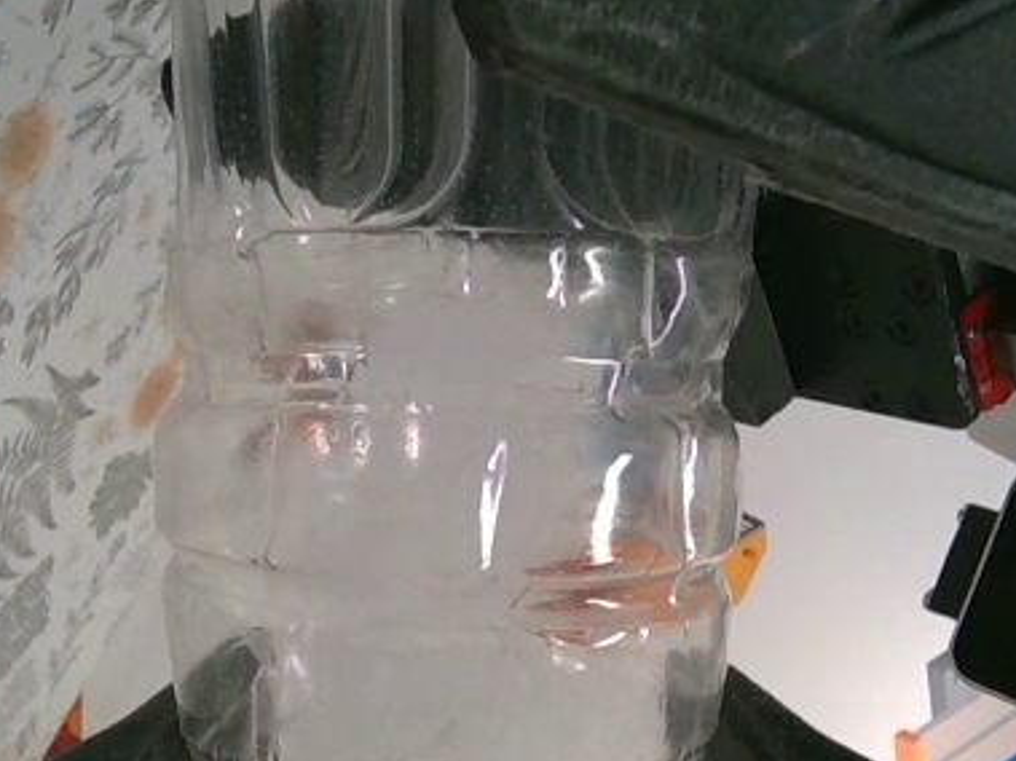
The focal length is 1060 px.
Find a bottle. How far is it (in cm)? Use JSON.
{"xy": [449, 448], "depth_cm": 9.2}
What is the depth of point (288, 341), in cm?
9.4
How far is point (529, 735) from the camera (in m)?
0.100
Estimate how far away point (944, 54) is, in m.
0.080
